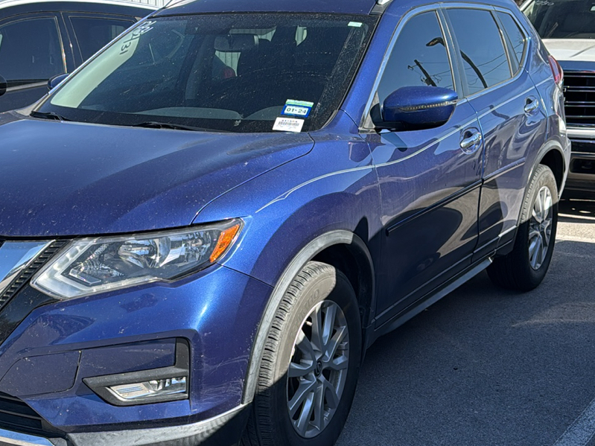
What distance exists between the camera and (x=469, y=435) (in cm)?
380

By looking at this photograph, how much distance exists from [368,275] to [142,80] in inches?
56.0

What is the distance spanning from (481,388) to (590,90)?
414 cm

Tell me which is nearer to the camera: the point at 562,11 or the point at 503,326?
the point at 503,326

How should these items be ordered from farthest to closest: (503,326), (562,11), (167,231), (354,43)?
(562,11), (503,326), (354,43), (167,231)

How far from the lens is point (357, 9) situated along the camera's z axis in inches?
163

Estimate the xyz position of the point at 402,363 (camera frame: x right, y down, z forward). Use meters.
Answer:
(0.51, 0.70, 4.57)

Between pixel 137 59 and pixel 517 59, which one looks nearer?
pixel 137 59

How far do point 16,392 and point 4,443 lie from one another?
0.17 metres

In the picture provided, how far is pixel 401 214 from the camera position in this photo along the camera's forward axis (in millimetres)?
3820

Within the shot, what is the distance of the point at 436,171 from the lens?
4102 millimetres

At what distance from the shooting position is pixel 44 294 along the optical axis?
8.93ft

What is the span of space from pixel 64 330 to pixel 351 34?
196cm

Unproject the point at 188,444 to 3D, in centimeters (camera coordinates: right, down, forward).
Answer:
(-34, 70, 283)

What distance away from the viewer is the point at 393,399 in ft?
13.5

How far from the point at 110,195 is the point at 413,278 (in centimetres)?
166

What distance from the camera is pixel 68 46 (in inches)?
236

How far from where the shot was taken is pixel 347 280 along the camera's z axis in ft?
11.3

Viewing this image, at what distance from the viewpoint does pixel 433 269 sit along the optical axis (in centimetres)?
429

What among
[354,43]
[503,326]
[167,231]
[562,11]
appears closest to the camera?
[167,231]

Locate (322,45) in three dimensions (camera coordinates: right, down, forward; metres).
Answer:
(0.10, -0.76, 3.96)

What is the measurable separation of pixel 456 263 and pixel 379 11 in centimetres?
130

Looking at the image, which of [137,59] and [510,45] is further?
[510,45]
